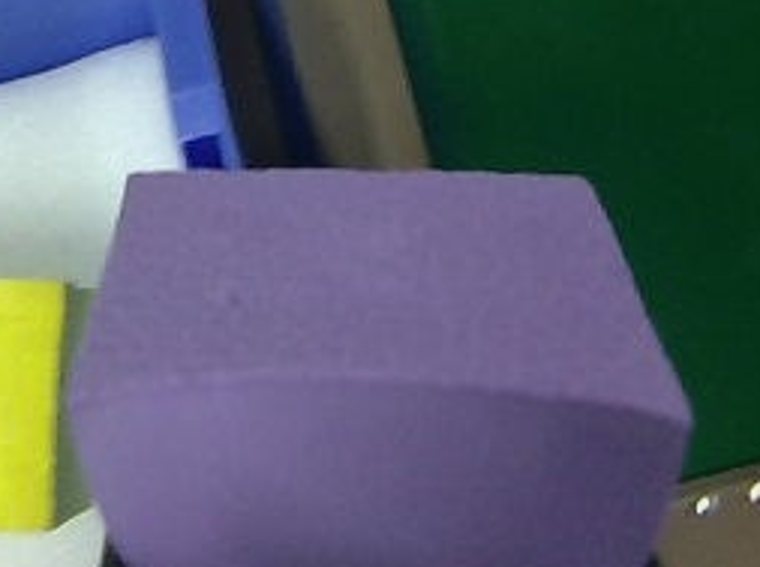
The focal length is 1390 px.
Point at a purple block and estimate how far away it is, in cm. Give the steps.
Location: (380, 412)
Edges: (94, 487), (671, 487)
Apparent span = 671 − 94 = 577 px
Real span ≈ 5.4 cm
Depth = focal length × real span / apparent span = 1390 × 5.4 / 577 = 13.0 cm
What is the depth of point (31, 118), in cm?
38.8
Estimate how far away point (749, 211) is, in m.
0.34
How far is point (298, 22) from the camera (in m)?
0.41
